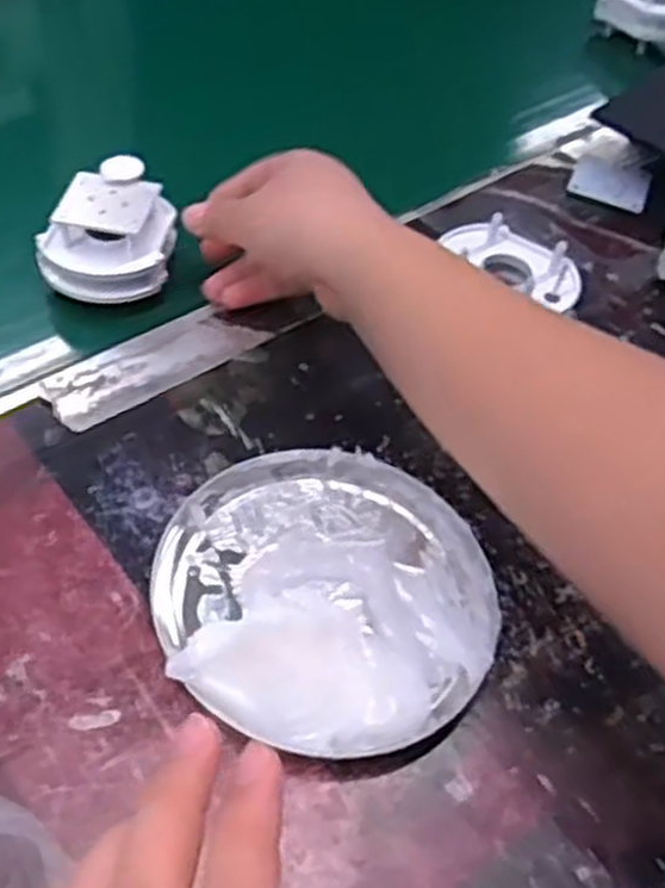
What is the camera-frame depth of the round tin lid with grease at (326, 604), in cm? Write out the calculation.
Edges: (150, 604), (500, 604)
Physical size parallel to the image plane ≈ 13.3 cm
Size in the image = 500 − 150 = 350 px
Focal length ≈ 950 px
Distance = focal length × physical size / size in the image = 950 × 13.3 / 350 = 36.1 cm
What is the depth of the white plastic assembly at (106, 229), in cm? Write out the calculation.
Edges: (115, 155), (115, 305)
Physical size parallel to the image plane ≈ 7.5 cm
Size in the image = 305 − 155 = 150 px
Distance = focal length × physical size / size in the image = 950 × 7.5 / 150 = 47.5 cm
